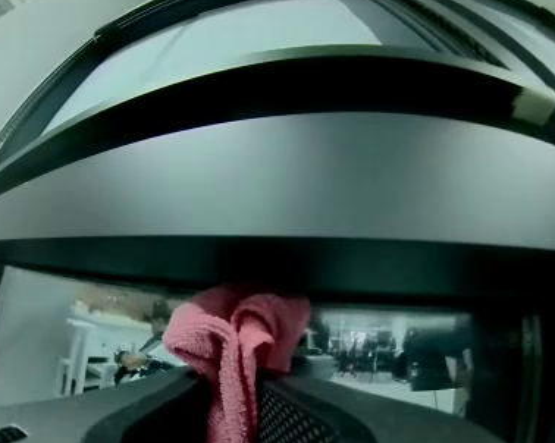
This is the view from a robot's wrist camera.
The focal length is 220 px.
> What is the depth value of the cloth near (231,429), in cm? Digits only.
7.1
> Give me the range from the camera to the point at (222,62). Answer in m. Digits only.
0.099
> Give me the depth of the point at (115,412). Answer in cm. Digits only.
3.7
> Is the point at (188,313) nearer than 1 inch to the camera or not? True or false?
False
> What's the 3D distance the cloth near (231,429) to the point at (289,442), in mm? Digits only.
31
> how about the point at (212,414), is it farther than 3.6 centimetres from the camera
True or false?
True
